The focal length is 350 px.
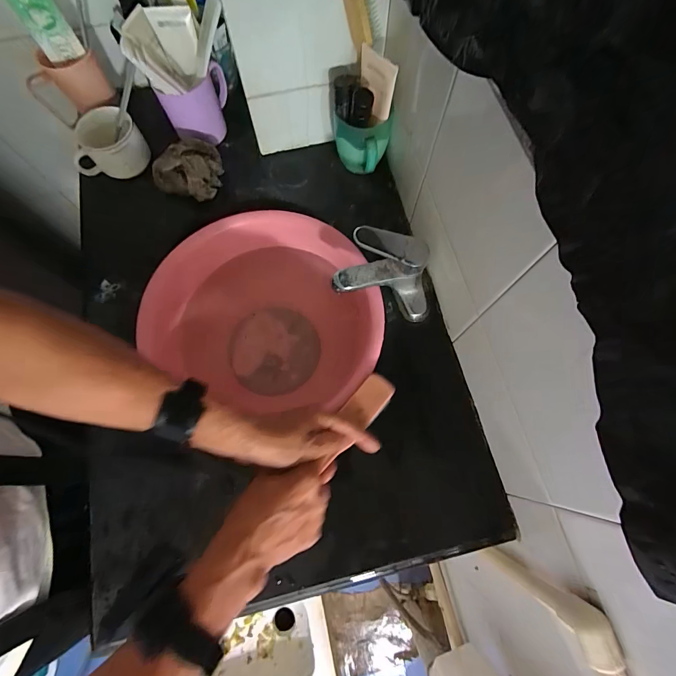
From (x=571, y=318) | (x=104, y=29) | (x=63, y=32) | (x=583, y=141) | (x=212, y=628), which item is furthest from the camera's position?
(x=104, y=29)

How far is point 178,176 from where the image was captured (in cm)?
53.4

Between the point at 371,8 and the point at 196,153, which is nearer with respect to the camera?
the point at 371,8

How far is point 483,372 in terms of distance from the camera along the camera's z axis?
0.456 m

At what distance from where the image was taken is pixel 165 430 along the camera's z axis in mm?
319

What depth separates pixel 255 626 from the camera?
44.57 inches

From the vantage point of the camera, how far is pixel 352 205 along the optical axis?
573mm

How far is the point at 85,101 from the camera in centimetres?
55.4

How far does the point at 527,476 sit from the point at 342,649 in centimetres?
98.0

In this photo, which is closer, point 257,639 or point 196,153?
point 196,153

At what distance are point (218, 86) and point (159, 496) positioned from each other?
2.081 feet

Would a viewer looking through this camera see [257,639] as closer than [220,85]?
No

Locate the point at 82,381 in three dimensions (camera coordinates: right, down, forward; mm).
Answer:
(-210, 36, 287)

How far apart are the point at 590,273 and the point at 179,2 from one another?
1.987 ft

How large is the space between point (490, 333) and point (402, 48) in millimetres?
383

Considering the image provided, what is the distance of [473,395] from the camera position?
18.03 inches

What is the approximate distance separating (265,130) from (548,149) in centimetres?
48.4

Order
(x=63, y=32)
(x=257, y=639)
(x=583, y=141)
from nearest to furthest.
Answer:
(x=583, y=141) → (x=63, y=32) → (x=257, y=639)

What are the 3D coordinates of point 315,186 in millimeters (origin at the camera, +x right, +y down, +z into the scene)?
(-37, -250, 576)

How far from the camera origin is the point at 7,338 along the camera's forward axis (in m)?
0.255

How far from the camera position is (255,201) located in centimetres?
56.9

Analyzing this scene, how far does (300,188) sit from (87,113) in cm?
35.9

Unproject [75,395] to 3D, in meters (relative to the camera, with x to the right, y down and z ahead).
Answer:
(-0.217, 0.047, 0.288)
